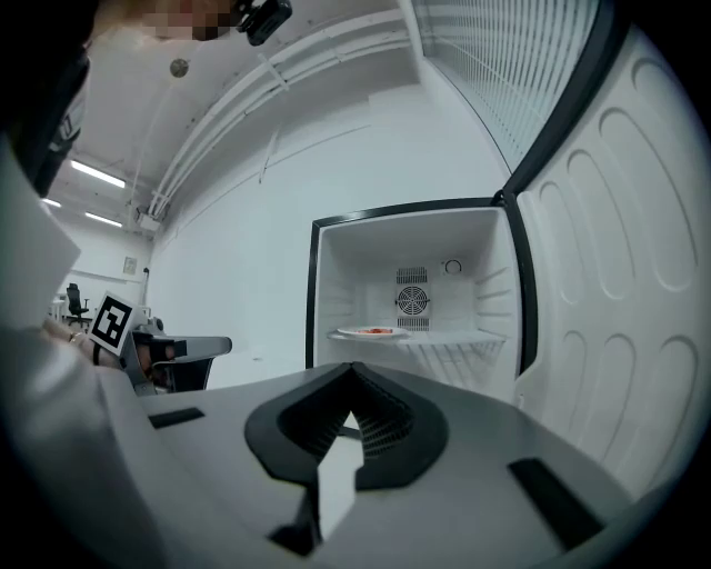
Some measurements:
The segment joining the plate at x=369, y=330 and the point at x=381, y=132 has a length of 108.6 centimetres.
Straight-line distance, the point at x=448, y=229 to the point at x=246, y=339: 117.5 centimetres.
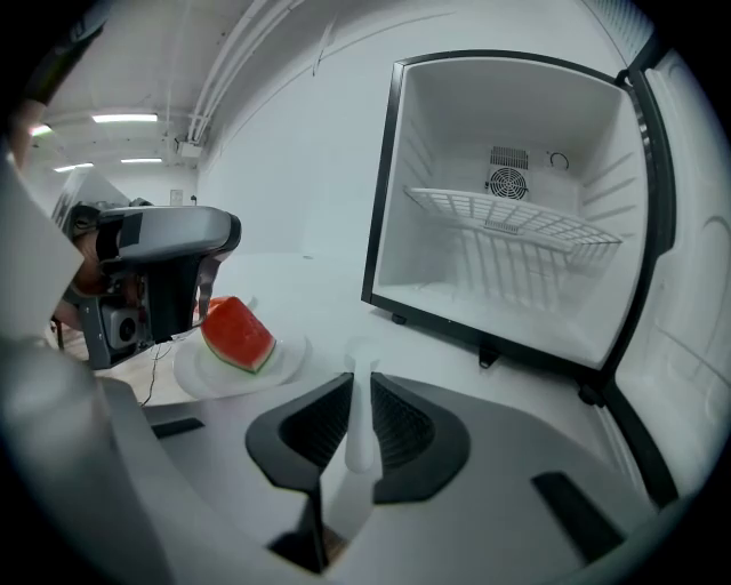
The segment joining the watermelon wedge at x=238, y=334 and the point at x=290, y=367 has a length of 6.4 centimetres.
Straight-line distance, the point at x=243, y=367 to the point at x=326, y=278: 39.0 centimetres.
